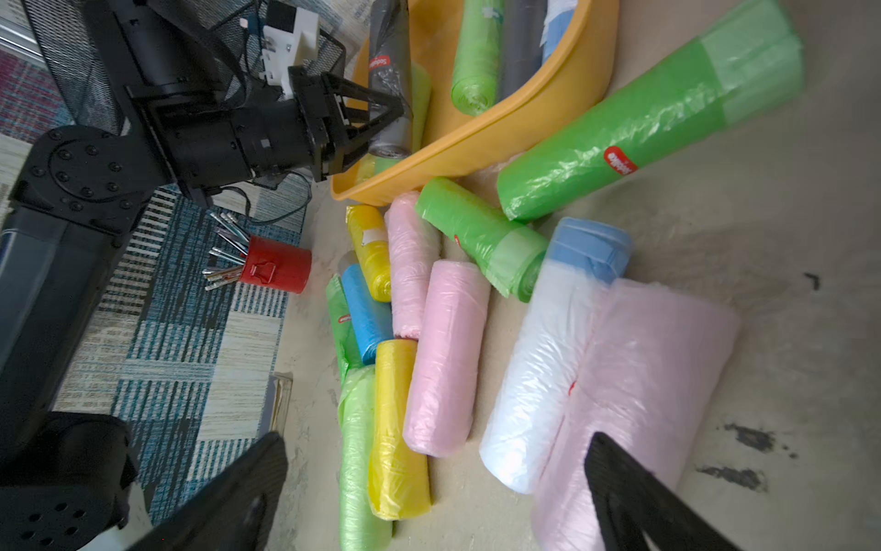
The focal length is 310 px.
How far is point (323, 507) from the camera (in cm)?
40.1
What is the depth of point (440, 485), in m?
0.264
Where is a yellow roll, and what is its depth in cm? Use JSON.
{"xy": [399, 492], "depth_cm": 24.8}
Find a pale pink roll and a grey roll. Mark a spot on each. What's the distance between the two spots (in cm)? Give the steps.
Pale pink roll: at (448, 354), depth ≈ 23.4 cm
Grey roll: at (383, 19), depth ≈ 31.6 cm
Gap across the image ≈ 30.5 cm
Depth gap = 31.6 − 23.4 = 8.2 cm
Straight-line distance = √(gap across the image² + depth gap²) = √(30.5² + 8.2²) = 31.6 cm
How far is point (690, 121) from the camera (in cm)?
15.5
